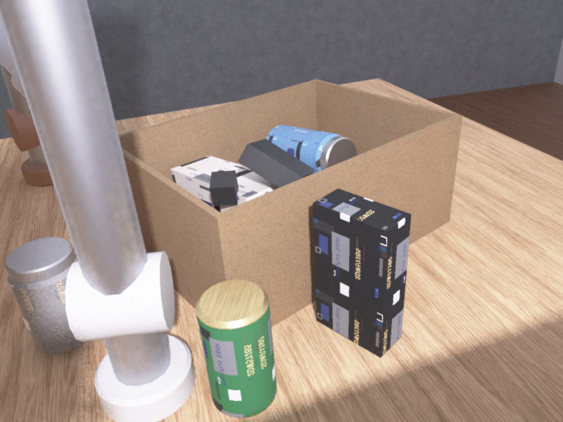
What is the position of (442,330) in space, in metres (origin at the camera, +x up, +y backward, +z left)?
(-0.136, -0.565, -0.183)

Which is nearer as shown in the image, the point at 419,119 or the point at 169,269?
the point at 169,269

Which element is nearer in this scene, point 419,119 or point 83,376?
point 83,376

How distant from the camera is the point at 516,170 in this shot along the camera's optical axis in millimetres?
907

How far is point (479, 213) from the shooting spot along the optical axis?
2.573 ft

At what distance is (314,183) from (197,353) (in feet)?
0.757

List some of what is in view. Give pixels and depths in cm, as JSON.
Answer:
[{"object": "can", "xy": [238, 347], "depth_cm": 43.0}, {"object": "box", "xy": [274, 163], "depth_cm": 57.2}, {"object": "block", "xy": [224, 188], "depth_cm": 59.2}]

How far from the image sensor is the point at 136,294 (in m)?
0.424

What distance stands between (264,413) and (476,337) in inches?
9.85

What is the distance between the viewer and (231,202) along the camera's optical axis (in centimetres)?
60.9

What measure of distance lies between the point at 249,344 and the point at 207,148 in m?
0.428

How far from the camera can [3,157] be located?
3.662 ft

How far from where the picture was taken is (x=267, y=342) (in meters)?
0.450

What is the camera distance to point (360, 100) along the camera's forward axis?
815mm

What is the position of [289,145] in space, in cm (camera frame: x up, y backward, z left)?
(9.8, -73.7, -1.2)

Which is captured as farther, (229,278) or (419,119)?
(419,119)

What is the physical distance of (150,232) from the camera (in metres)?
0.658

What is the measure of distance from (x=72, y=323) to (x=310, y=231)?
10.48 inches
